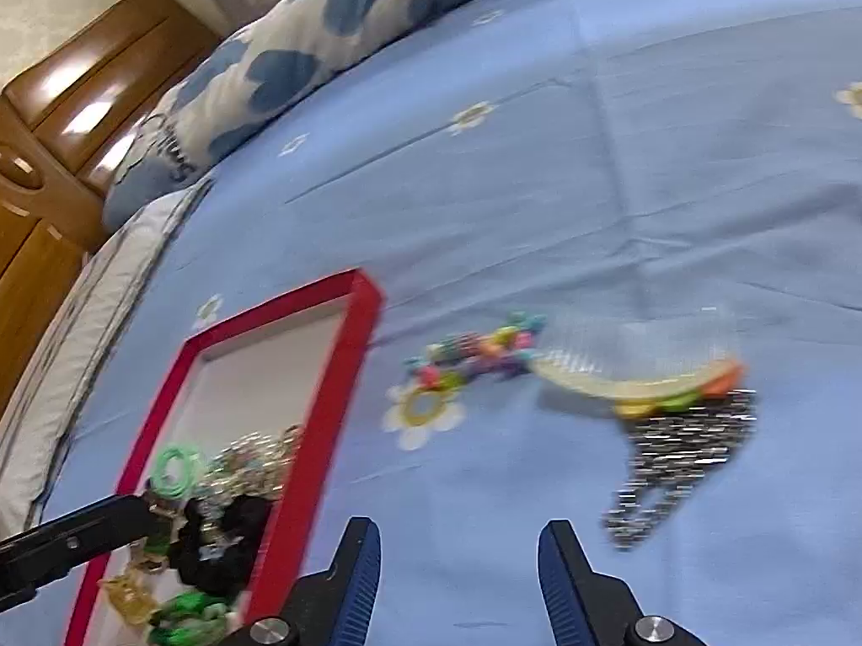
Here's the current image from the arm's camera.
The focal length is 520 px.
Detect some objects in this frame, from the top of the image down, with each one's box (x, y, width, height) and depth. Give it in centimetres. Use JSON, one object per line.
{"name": "clear plastic hair comb", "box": [533, 307, 209, 110], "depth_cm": 20.5}
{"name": "colorful beaded bracelet", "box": [404, 311, 142, 80], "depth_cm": 26.1}
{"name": "silver metal chain", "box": [603, 390, 152, 157], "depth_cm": 17.8}
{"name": "green hair tie", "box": [149, 446, 54, 54], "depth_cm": 31.4}
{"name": "black hair scrunchie", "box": [169, 495, 104, 108], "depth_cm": 24.1}

